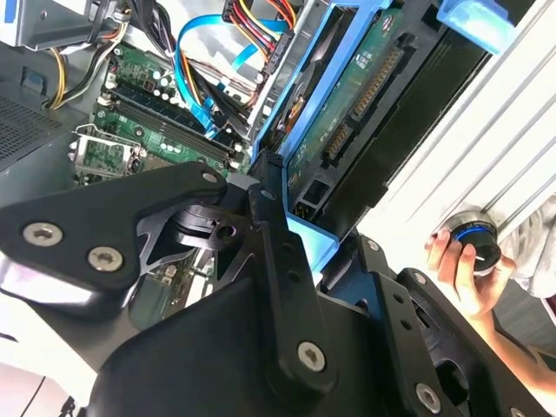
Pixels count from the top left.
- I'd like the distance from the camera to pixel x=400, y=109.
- 10.7 cm
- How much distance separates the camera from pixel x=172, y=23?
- 34.4 cm
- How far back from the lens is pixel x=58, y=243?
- 6.4 cm
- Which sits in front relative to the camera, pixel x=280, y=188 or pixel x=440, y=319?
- pixel x=440, y=319
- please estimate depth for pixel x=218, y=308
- 7.2 cm
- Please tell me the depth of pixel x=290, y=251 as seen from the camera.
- 8.9 cm
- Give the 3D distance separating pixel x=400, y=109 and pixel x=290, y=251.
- 5.7 cm
